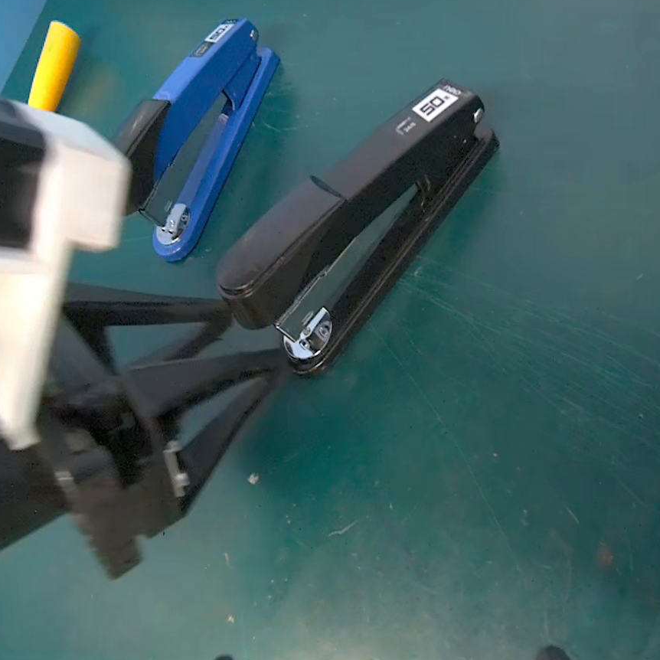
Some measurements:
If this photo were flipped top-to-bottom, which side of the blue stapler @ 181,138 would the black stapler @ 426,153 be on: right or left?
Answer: right
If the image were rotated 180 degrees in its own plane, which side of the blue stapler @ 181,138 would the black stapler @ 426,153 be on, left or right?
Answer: left
